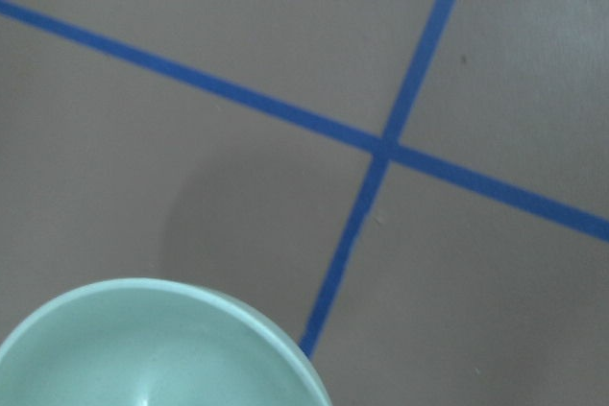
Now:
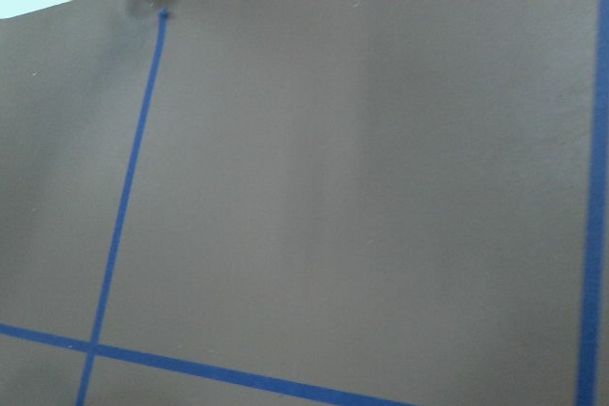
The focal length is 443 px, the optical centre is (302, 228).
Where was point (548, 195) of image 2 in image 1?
out of view
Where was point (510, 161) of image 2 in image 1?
out of view
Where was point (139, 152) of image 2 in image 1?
out of view
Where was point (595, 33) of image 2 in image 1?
out of view
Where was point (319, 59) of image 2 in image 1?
out of view
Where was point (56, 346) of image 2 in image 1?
out of view
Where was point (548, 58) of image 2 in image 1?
out of view
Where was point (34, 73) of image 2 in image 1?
out of view
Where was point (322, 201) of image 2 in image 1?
out of view
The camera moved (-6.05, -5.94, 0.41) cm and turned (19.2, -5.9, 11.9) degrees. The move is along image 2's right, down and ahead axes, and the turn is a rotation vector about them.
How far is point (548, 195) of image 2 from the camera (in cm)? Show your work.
Match in image 1: out of view, so can't triangulate
Depth by eye ≈ 28.4 cm
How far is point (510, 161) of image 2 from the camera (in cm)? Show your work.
Match in image 1: out of view, so can't triangulate
Depth by eye ≈ 29.7 cm
